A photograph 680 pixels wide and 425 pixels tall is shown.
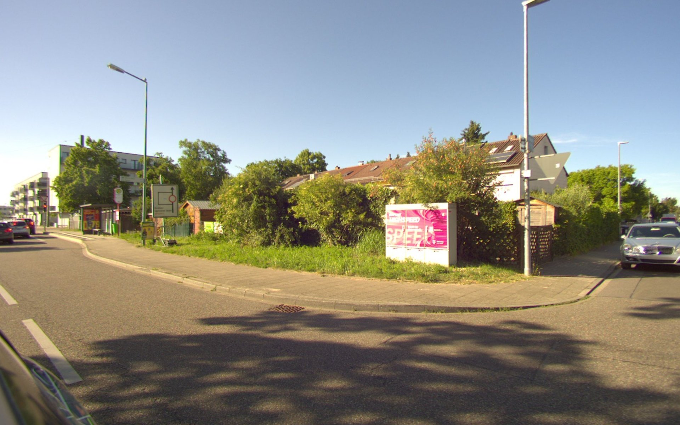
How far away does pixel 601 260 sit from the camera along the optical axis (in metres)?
12.3

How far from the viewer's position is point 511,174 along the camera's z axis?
9.36m

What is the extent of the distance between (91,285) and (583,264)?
14074mm

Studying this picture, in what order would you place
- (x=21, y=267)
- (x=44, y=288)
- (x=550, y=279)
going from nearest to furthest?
(x=44, y=288)
(x=550, y=279)
(x=21, y=267)

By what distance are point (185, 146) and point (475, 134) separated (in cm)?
4493

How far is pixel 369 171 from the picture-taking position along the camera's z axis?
136ft

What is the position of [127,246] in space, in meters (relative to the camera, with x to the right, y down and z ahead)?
(-10.86, 1.79, 18.53)

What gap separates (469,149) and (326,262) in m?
5.01

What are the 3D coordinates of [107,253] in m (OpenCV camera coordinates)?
(-9.74, 1.75, 15.12)

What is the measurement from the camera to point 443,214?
9.34m

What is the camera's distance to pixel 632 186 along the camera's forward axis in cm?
4354

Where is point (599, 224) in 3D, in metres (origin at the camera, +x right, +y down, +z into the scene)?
(13.34, 0.62, 17.80)

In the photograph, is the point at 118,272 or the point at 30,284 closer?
the point at 30,284

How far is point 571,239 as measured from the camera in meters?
13.6

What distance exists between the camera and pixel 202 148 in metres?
56.6

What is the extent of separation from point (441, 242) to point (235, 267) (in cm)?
588

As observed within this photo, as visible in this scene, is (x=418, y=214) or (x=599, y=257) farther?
(x=599, y=257)

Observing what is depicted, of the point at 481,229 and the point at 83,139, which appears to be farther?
the point at 83,139

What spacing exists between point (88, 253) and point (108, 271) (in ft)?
21.2

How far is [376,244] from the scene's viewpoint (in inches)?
464

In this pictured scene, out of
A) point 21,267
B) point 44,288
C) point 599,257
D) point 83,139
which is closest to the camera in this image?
point 44,288

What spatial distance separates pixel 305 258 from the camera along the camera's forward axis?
1060cm

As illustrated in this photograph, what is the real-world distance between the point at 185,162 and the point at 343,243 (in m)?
46.5
